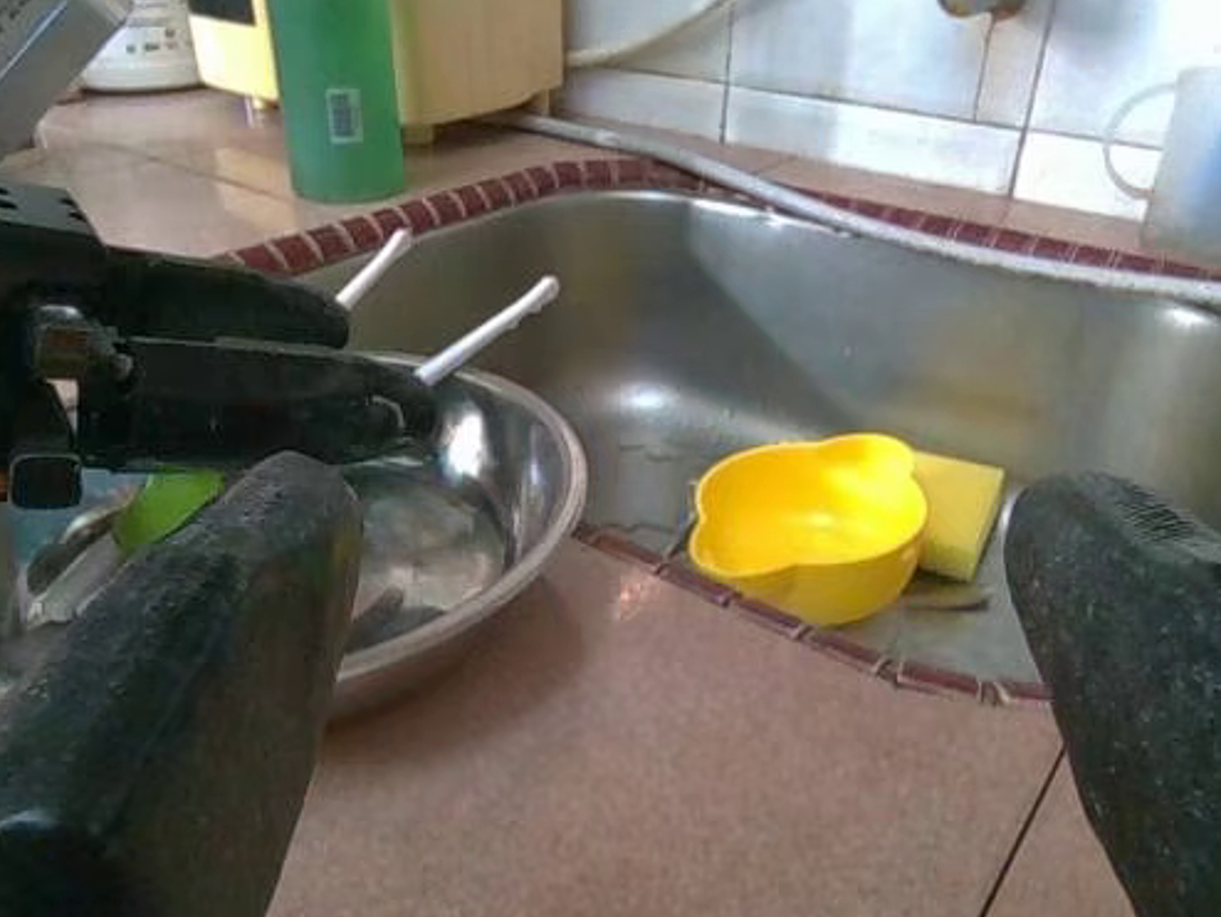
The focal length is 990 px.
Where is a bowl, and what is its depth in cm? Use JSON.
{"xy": [809, 527], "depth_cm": 48.7}
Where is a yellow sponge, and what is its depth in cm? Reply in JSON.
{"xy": [957, 488], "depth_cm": 52.4}
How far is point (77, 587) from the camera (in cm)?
22.4
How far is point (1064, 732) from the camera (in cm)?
8.9
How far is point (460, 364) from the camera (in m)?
0.278
